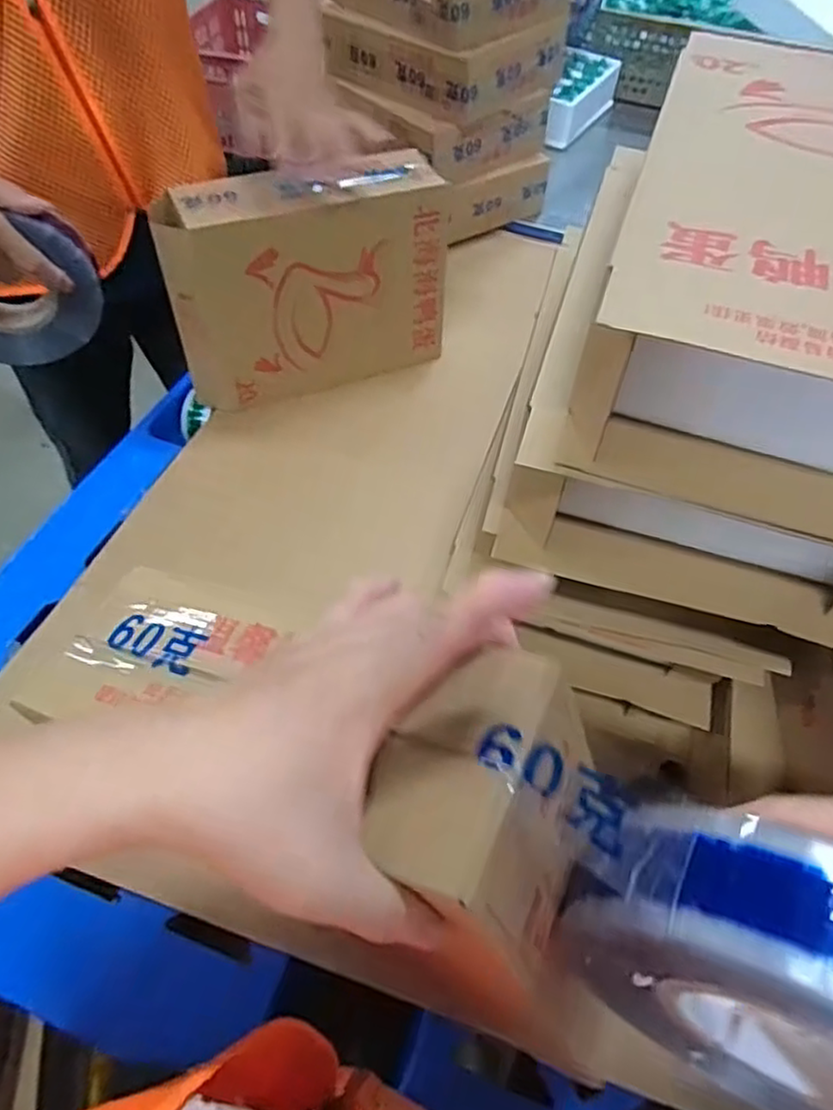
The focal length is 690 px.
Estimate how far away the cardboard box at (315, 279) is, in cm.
83.0
